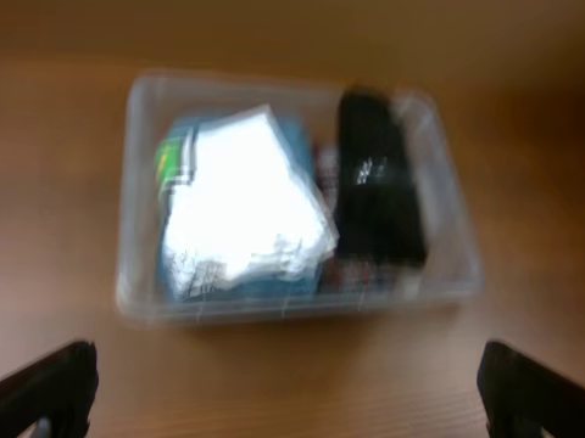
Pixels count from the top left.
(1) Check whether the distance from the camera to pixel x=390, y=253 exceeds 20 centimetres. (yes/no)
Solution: yes
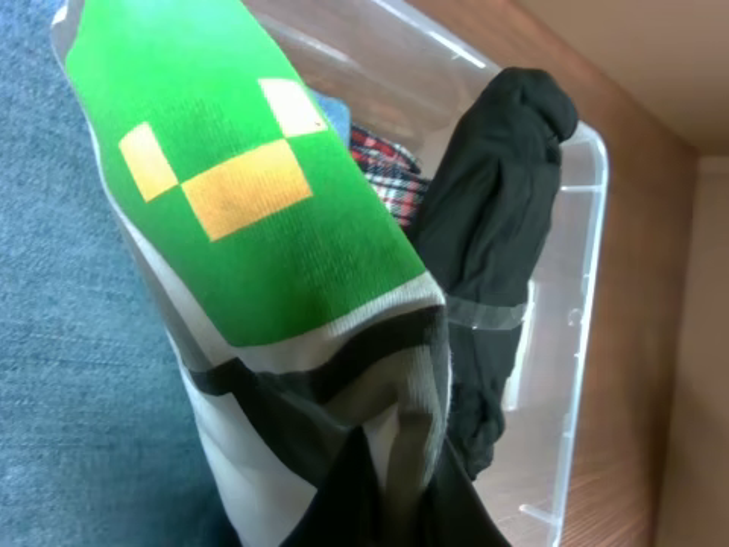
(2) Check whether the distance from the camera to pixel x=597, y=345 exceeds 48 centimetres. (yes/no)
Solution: yes
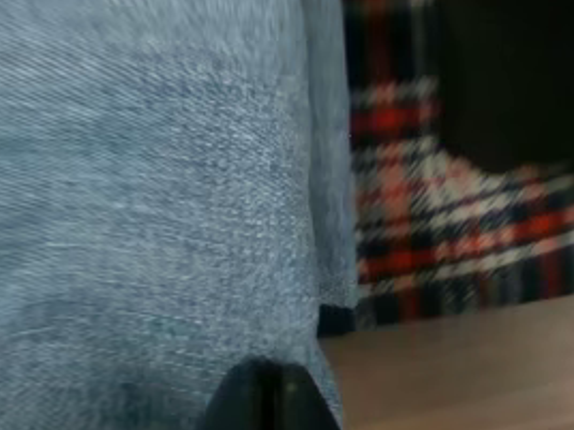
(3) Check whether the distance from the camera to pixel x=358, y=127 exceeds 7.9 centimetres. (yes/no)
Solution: yes
